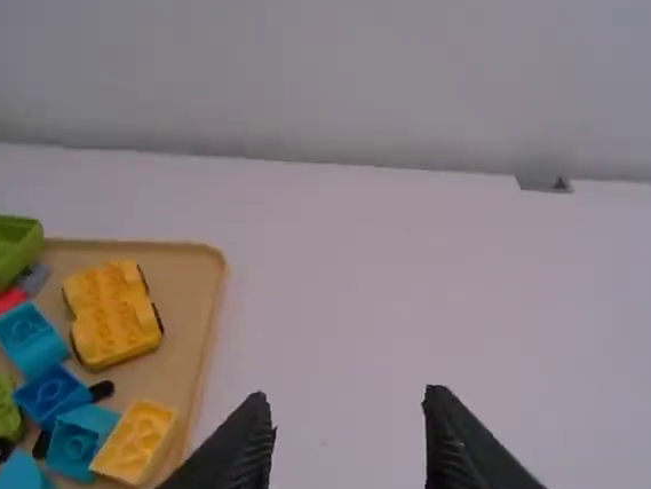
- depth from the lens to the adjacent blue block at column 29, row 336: 33.6 cm
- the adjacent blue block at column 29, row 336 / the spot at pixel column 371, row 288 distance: 27.2 cm
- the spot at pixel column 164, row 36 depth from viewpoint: 48.7 cm
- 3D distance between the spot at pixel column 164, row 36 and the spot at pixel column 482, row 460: 53.3 cm
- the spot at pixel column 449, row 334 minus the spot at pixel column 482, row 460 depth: 31.1 cm
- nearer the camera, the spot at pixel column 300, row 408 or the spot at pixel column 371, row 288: the spot at pixel column 300, row 408
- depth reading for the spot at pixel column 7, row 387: 30.4 cm
